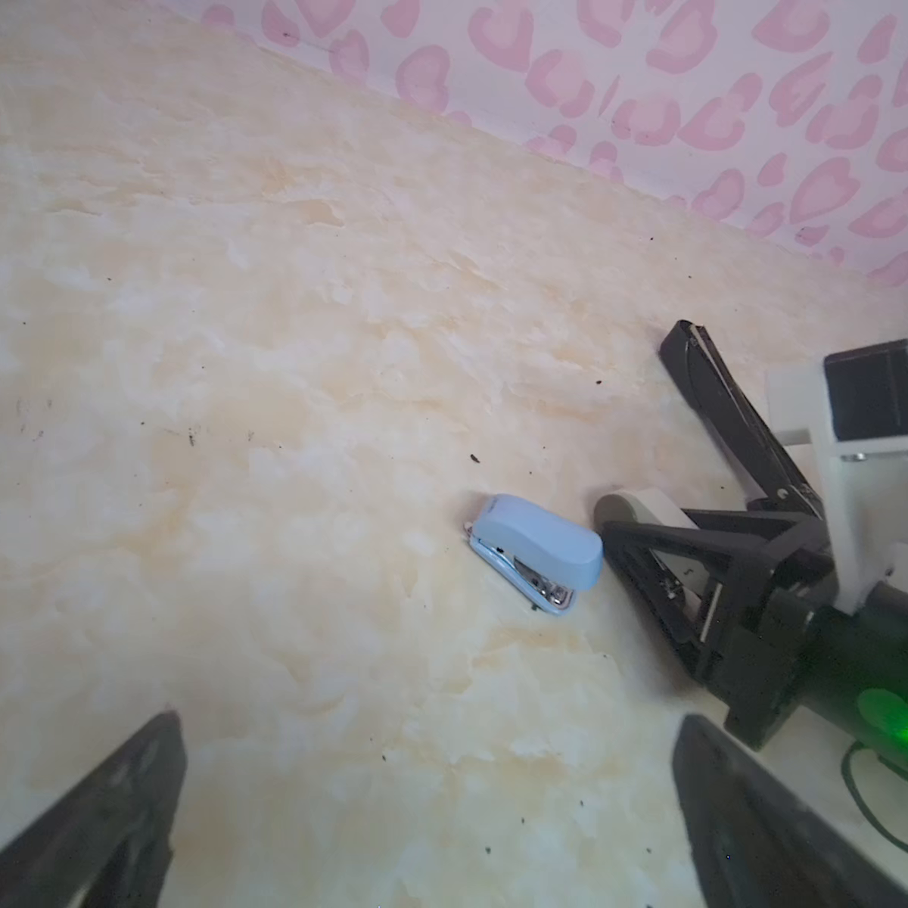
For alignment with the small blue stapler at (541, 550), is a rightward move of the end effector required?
Yes.
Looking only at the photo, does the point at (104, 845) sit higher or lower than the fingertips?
Lower.
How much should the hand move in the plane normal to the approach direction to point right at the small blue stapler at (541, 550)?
0.055 meters right; 0.052 meters down.
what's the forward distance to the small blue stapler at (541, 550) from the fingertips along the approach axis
~0.124 meters.
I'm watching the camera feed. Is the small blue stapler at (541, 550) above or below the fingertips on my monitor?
Above.
